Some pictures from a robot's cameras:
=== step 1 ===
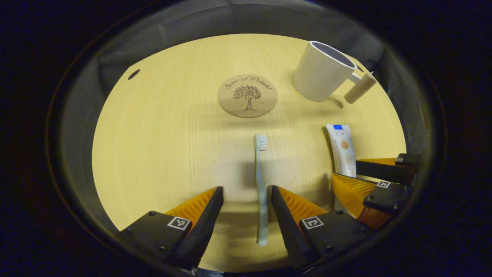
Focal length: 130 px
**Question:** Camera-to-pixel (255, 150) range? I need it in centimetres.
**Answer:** 14.4 centimetres

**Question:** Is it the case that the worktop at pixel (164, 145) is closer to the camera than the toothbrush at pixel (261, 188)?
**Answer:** nope

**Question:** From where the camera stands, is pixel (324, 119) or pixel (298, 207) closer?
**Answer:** pixel (298, 207)

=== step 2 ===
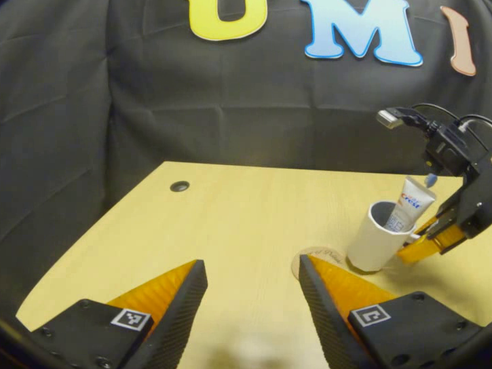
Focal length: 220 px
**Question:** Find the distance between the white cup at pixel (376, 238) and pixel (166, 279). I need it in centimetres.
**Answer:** 30.2 centimetres

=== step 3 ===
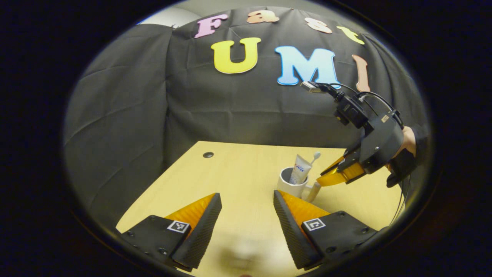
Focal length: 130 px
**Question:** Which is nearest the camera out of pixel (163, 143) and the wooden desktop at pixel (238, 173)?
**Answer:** the wooden desktop at pixel (238, 173)

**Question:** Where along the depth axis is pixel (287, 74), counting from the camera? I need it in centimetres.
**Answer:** 59.2 centimetres

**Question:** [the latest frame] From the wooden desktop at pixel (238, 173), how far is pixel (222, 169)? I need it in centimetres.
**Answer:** 7.8 centimetres

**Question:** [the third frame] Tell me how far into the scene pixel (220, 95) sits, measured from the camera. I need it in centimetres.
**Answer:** 71.3 centimetres

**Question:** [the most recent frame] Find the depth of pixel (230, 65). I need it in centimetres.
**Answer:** 62.3 centimetres

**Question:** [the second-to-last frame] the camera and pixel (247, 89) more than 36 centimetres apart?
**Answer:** yep

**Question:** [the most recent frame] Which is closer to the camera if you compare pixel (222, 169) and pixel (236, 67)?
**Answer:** pixel (222, 169)

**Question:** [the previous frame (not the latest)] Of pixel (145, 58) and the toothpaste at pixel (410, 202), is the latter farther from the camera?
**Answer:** nope

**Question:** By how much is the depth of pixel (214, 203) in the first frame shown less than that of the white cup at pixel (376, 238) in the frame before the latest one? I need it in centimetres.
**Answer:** 18.7 centimetres

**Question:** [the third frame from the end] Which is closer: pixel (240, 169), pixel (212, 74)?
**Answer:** pixel (240, 169)

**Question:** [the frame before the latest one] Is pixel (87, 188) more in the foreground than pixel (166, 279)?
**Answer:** nope

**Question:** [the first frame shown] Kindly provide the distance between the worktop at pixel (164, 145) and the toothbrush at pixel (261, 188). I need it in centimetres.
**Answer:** 14.8 centimetres

